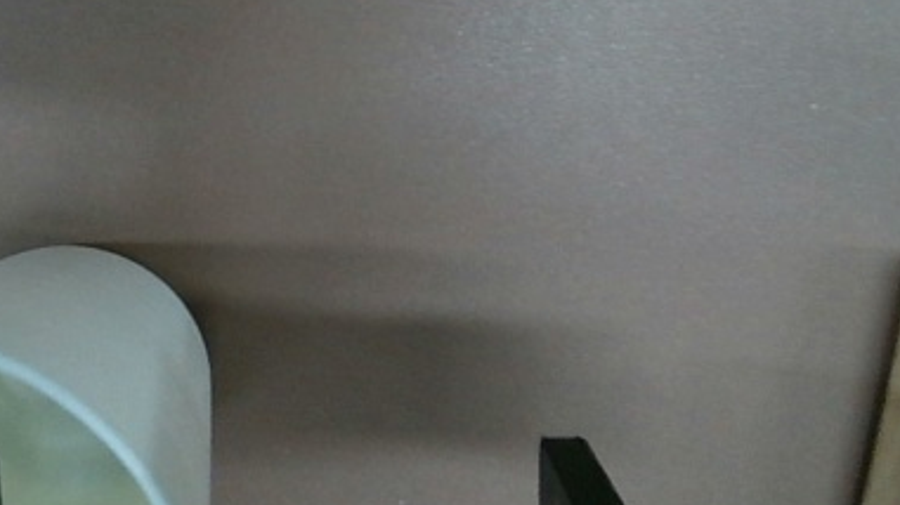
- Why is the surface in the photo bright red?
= The surface isn't bright red; it is a dull greyish brown.
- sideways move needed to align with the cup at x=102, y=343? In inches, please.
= left 0.9
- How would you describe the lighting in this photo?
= Dim, with soft shadows
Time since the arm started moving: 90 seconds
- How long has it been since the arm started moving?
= 90 seconds
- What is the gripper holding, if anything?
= Nothing that can be seen
